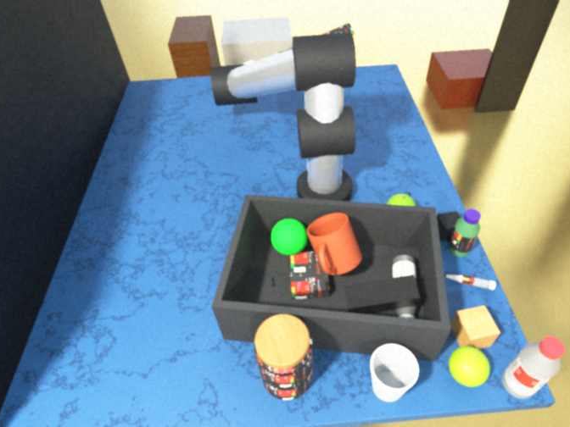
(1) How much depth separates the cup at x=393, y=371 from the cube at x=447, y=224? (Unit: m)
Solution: That's about 0.164 m.
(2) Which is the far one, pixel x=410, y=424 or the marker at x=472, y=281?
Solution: Farther: pixel x=410, y=424
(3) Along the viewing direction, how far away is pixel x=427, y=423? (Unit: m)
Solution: Close to 1.492 m.
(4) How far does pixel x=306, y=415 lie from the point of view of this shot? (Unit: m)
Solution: 0.671 m.
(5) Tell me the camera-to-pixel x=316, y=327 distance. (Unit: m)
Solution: Its depth is about 0.683 m.
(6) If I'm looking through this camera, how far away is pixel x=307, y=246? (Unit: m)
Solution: Estimated at 0.899 m.
